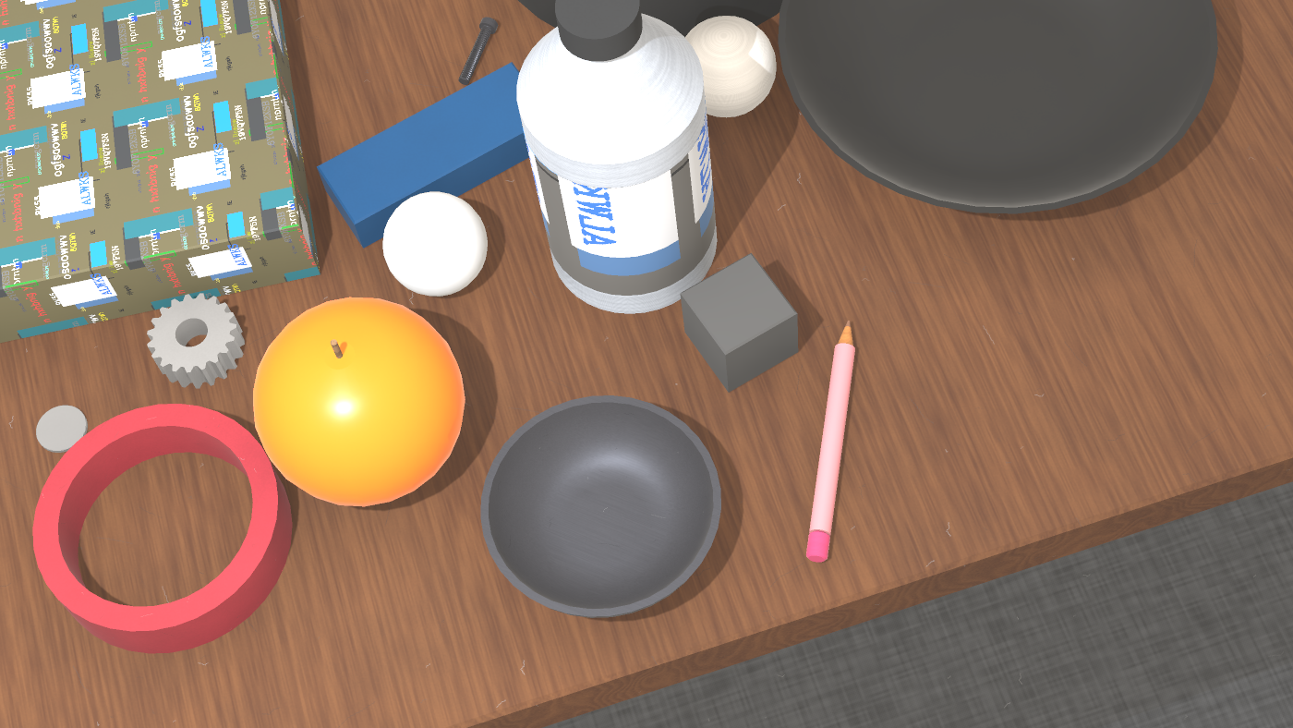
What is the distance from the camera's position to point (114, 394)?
0.844 metres

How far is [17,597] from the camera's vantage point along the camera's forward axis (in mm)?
804

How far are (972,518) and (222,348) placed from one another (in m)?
0.309

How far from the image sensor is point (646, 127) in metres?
0.743

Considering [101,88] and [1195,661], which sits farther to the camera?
[1195,661]

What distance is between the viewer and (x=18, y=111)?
0.866 meters

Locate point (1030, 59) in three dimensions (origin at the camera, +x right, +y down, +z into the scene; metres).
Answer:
(0.165, -0.131, 0.883)

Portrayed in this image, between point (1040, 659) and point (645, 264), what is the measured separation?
40.45 inches

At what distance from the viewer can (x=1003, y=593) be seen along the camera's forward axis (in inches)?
69.61

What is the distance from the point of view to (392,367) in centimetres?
75.9

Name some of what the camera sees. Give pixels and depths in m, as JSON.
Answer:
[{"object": "pen", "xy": [831, 448], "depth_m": 0.799}, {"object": "gear", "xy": [189, 326], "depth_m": 0.847}]

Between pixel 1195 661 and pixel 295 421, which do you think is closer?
pixel 295 421

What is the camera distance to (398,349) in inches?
30.04

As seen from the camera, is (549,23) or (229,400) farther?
(549,23)

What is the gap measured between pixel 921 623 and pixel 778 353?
98.6cm

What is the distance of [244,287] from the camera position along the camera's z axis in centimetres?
86.0

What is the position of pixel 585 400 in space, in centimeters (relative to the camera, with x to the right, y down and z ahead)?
(-2.4, 1.4, 79.7)

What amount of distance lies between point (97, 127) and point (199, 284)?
80 mm
